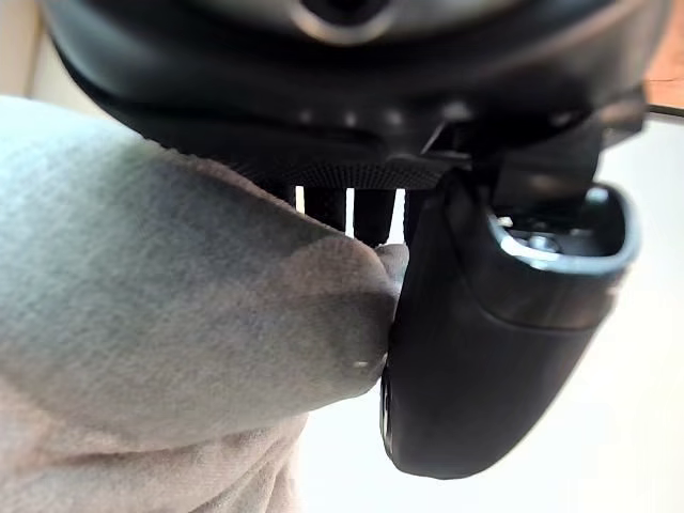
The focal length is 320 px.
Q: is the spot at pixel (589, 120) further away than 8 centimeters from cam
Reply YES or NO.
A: NO
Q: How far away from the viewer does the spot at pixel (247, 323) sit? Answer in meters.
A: 0.06 meters
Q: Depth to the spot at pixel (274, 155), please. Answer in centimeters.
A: 6 centimeters
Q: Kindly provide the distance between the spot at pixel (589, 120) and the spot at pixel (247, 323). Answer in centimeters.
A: 7 centimeters
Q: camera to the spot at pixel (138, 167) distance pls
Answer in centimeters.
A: 6 centimeters
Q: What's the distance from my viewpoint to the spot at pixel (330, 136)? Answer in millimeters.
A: 55 millimeters
